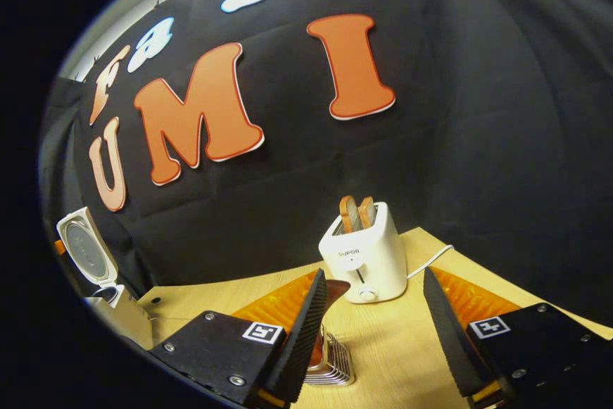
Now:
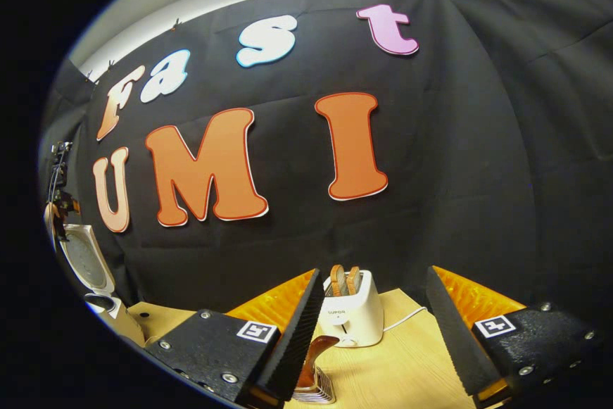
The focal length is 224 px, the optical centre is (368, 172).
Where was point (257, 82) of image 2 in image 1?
[243, 20]
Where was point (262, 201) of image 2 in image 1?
[256, 130]
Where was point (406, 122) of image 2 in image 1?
[407, 41]
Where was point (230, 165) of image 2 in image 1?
[220, 99]
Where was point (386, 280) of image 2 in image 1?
[405, 218]
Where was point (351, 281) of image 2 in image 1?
[364, 211]
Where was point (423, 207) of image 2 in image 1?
[437, 129]
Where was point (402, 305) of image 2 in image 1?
[426, 245]
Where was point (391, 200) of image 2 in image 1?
[401, 119]
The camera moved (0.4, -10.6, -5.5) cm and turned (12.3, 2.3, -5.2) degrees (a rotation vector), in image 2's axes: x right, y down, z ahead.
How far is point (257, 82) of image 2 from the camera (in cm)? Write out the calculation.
In image 1: (243, 20)
Lens distortion: too large to triangulate
Depth by eye: about 51.1 cm
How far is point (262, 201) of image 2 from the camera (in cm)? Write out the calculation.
In image 1: (256, 130)
Lens distortion: too large to triangulate
Depth by eye: about 49.5 cm
